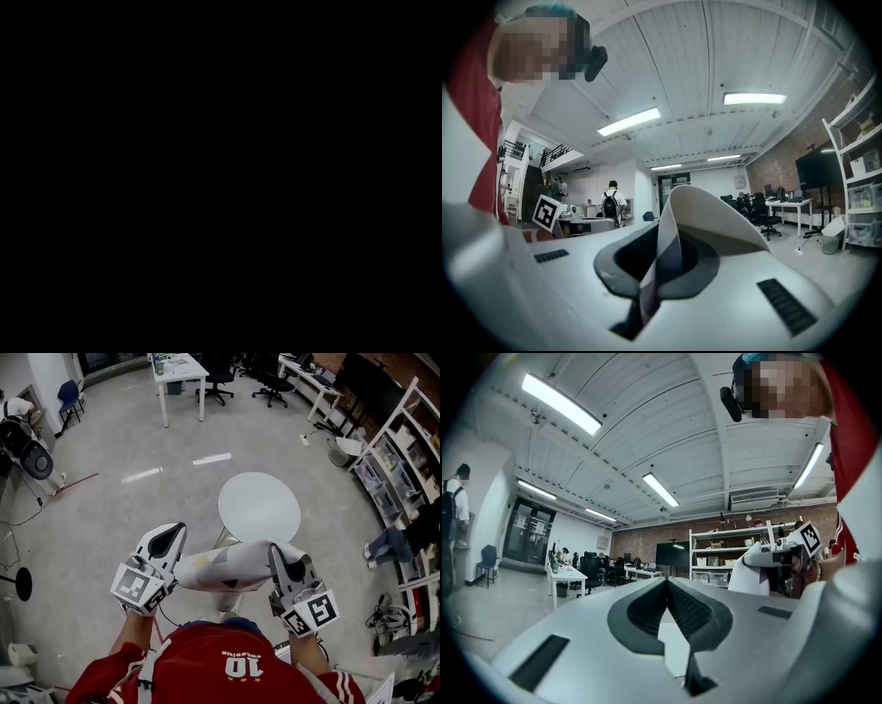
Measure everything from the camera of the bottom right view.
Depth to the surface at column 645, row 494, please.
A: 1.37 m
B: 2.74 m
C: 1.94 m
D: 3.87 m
B
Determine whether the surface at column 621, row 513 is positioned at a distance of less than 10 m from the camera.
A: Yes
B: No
A
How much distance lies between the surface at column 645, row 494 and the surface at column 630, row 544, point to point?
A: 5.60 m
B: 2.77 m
B
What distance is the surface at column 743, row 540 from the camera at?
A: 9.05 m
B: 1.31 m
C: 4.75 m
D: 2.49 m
D
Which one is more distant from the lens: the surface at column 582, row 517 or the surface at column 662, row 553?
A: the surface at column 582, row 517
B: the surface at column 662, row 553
A
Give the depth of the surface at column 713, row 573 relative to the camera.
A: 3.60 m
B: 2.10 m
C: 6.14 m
B
